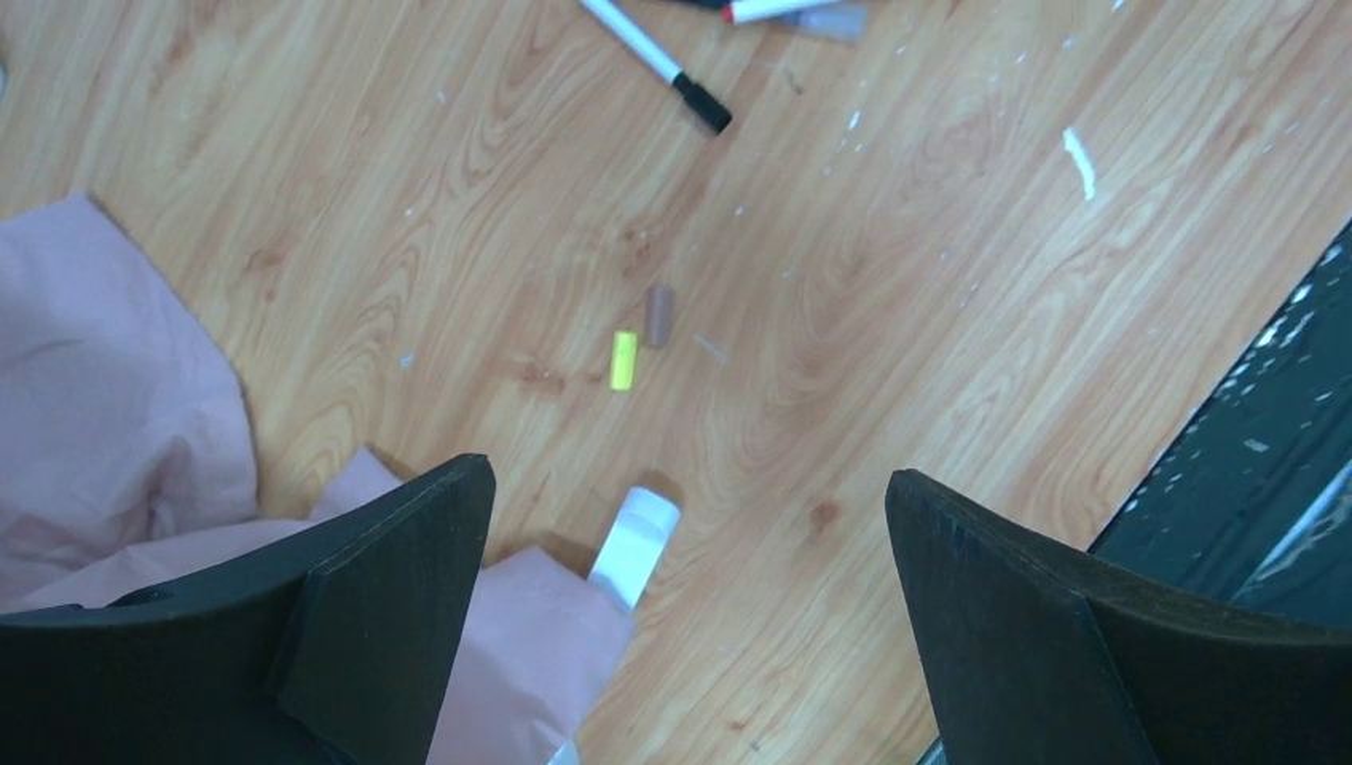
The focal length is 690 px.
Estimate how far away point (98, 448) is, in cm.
39.4
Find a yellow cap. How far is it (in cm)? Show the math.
Pixel: (627, 341)
Endpoints: (620, 388), (626, 331)
Apparent span = √((626 - 620)² + (388 - 331)²) = 57 px
True span ≈ 3.0 cm
Distance from the camera = focal length × true span / apparent span = 690 × 3.0 / 57 = 36.3 cm
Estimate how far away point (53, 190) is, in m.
0.42
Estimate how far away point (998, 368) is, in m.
0.34
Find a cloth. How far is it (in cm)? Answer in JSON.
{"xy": [128, 478], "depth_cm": 37.7}
